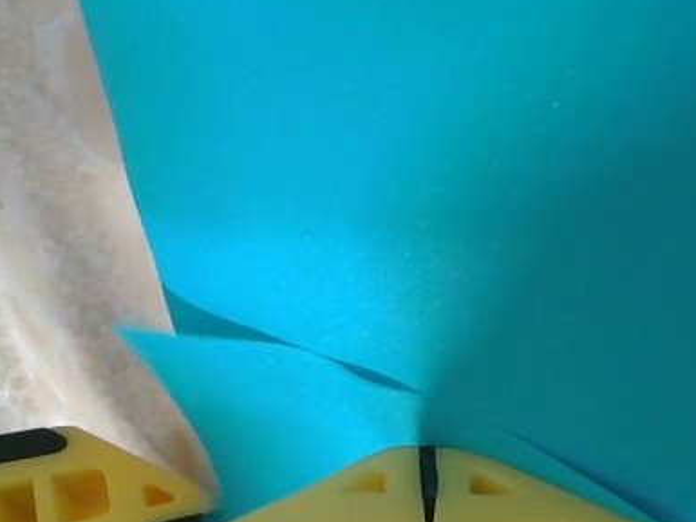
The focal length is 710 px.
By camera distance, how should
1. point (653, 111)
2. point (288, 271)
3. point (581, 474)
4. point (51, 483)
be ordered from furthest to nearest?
point (51, 483)
point (288, 271)
point (581, 474)
point (653, 111)

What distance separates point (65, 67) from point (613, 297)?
0.111 meters

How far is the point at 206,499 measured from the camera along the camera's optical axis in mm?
158

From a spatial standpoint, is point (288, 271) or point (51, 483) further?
point (51, 483)

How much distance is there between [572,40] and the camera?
58mm

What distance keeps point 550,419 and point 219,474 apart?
99 millimetres

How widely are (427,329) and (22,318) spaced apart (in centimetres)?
18.8

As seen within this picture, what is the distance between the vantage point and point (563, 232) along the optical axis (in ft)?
0.219

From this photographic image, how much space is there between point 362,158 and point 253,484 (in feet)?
0.286

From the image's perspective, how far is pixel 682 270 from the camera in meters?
0.058

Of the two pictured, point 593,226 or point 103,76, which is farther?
point 103,76

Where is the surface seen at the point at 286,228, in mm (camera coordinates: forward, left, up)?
(104, 9, 5)

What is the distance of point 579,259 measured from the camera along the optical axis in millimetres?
66

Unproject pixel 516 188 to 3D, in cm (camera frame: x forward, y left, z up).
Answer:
(6.9, -1.7, 0.7)

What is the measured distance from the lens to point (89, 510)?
0.163 m

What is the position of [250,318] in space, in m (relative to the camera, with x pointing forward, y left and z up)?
(0.124, 0.016, -0.010)

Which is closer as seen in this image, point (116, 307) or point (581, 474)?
point (581, 474)

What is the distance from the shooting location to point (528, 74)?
0.063 m

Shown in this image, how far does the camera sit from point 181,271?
0.443 feet

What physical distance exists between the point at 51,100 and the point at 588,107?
0.119 m

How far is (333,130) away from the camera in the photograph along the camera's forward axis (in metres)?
0.087

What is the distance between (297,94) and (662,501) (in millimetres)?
62

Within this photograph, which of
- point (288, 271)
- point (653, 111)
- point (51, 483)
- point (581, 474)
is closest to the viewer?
point (653, 111)
